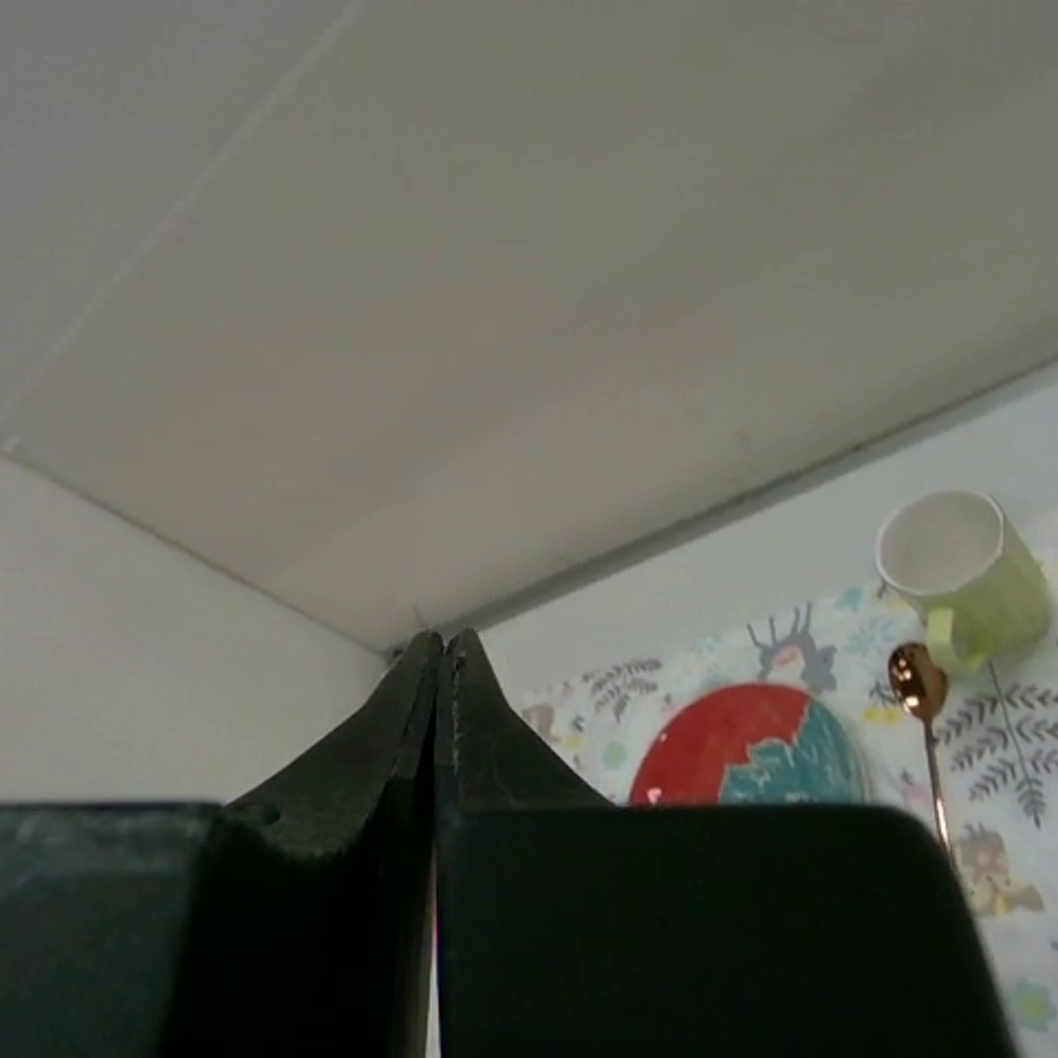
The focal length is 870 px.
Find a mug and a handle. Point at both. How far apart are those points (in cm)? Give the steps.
Mug: pixel (951, 552), depth ≈ 58.3 cm
Handle: pixel (946, 655), depth ≈ 54.0 cm
Difference in the image plane ≈ 6.9 cm
Depth difference = 58.3 - 54.0 = 4.3 cm
Distance = √(difference in the image plane² + depth difference²) = √(6.9² + 4.3²) = 8.1 cm
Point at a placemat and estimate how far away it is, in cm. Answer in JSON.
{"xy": [1054, 743], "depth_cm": 54.9}
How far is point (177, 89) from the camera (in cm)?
62.8
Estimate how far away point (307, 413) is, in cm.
87.4
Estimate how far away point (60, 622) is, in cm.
94.4
